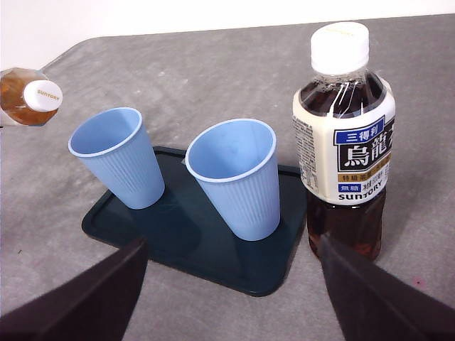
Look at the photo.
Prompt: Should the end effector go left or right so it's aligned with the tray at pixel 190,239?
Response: left

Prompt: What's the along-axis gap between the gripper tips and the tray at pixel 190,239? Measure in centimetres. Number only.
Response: 19.5

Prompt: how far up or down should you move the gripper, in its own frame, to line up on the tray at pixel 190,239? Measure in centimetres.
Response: down 12.7

